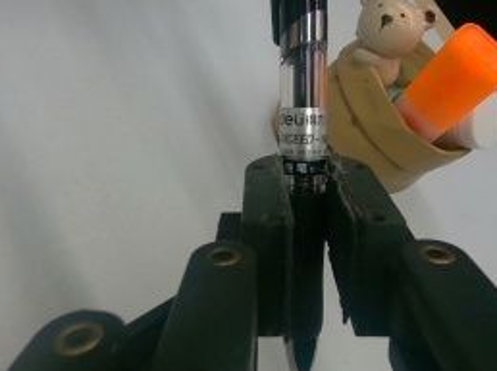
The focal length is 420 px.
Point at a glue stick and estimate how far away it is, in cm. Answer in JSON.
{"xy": [472, 66], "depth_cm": 14.3}
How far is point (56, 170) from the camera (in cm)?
17.4
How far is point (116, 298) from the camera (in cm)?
16.2
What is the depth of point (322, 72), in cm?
9.0
